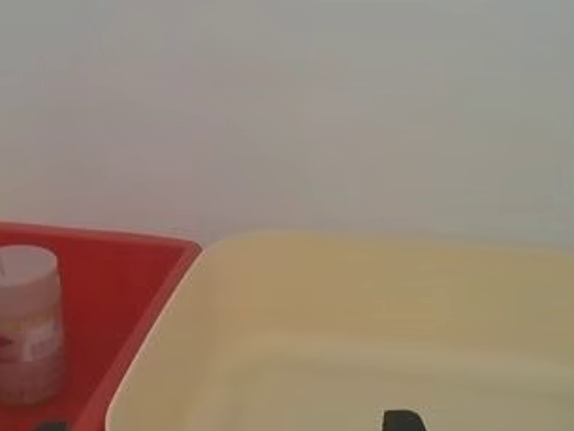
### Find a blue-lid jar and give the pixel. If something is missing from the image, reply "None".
None

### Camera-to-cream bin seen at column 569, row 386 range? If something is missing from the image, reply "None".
Approx. 460 mm.

